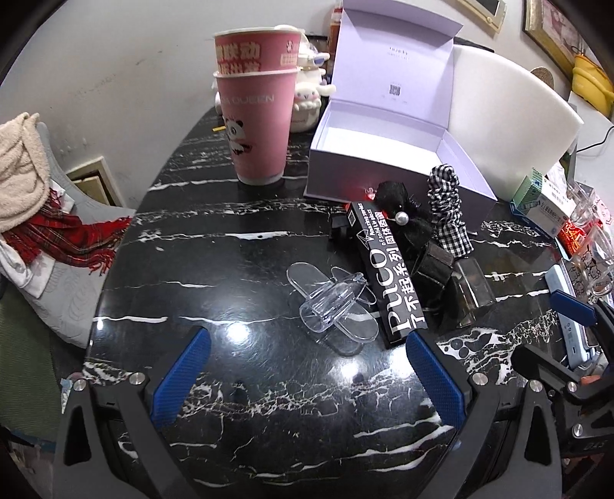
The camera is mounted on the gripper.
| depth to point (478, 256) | 22.1 centimeters |
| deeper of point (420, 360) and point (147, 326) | point (147, 326) |
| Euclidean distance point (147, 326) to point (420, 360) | 18.8 centimeters |
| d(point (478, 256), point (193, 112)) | 69.6 centimeters |
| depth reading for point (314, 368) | 14.7 centimeters |
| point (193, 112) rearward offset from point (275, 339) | 33.5 centimeters |
